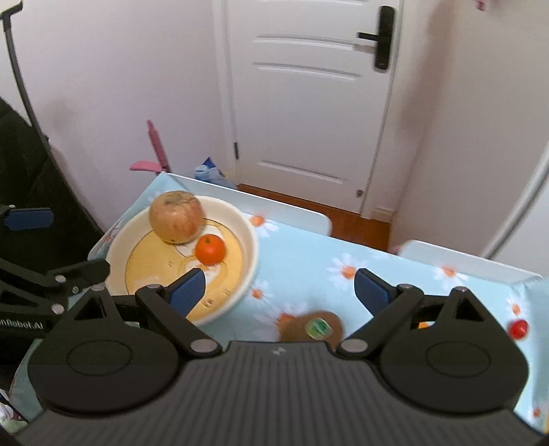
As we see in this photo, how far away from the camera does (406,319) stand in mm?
68

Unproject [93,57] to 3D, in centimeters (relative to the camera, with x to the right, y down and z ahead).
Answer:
(-55.0, -46.2, 50.6)

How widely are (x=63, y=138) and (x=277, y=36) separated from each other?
0.925 meters

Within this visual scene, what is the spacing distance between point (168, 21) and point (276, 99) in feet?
2.077

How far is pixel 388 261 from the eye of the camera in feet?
1.039

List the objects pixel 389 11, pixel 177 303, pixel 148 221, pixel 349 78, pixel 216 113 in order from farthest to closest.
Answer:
1. pixel 216 113
2. pixel 349 78
3. pixel 389 11
4. pixel 148 221
5. pixel 177 303

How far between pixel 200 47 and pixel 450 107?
1043mm

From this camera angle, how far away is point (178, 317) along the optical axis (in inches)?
2.72

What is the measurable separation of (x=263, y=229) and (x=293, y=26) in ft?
3.161

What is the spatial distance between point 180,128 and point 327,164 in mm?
747

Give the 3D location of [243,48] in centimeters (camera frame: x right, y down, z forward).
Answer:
(-15.9, -76.8, 101.5)

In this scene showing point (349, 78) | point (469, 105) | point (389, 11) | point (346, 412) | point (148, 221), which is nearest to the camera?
point (346, 412)

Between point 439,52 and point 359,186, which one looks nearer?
point 439,52

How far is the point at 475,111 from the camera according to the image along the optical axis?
44.7 centimetres

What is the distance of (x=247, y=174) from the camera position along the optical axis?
156.3cm

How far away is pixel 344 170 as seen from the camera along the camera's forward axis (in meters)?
1.284

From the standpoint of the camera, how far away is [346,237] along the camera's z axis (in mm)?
1349

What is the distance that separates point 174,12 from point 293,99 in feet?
2.217

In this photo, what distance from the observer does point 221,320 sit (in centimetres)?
26.5

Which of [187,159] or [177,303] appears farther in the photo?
[187,159]

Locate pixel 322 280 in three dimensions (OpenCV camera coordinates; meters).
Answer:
(0.054, 0.084, 0.303)

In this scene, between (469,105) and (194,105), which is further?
(194,105)

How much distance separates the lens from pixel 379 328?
0.064 meters
